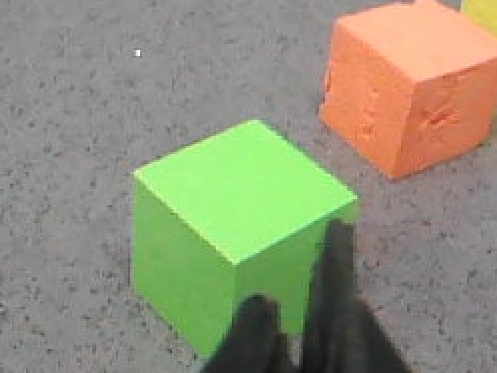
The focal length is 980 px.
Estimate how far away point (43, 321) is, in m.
0.38
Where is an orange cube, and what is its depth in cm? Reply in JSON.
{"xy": [415, 77], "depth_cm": 43.4}
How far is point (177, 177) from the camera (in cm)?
36.0
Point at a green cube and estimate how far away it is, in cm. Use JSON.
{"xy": [231, 213], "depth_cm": 34.8}
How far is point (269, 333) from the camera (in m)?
0.12
